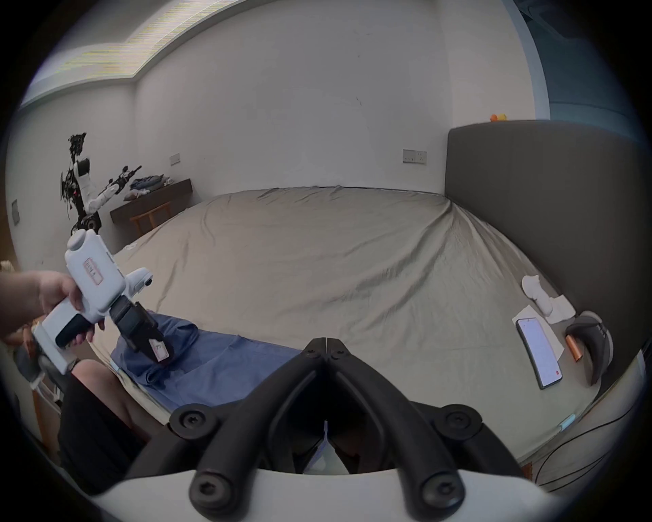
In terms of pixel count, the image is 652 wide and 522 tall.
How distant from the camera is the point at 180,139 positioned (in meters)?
1.272

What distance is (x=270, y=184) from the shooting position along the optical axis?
1.436 metres

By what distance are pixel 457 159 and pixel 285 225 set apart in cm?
111.0

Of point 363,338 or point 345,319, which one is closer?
point 363,338

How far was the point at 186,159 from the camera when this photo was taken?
139.1 centimetres

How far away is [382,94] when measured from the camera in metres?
0.954

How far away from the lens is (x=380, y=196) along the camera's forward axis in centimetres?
108.5

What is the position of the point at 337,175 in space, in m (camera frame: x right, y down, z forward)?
(0.088, -0.629, 1.329)

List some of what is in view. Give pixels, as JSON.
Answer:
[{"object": "dark headboard", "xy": [546, 212]}, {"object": "phone", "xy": [537, 348]}]

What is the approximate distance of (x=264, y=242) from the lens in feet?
2.033

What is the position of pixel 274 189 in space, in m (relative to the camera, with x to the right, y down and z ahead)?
(-0.397, -0.556, 1.397)

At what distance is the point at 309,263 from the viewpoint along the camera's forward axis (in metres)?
0.492

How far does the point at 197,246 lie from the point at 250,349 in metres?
0.551

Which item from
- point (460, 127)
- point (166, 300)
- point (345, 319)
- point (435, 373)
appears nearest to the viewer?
point (435, 373)

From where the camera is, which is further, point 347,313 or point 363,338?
point 347,313

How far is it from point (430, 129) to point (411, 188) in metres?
0.469

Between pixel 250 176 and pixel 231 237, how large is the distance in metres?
1.001

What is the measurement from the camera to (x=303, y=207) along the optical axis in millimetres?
930
